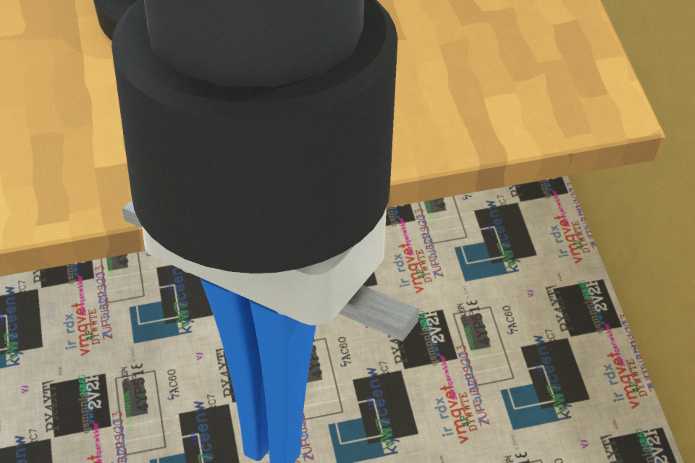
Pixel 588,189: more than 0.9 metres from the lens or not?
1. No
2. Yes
2
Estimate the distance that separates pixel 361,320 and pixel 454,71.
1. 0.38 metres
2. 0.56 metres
2
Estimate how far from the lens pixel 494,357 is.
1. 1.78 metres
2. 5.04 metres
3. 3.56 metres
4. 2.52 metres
1
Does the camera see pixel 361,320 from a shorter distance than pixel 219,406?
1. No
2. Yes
2
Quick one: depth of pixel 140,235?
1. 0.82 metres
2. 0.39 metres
1
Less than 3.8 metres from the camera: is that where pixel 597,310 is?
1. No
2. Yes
2
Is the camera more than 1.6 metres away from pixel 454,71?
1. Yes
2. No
2
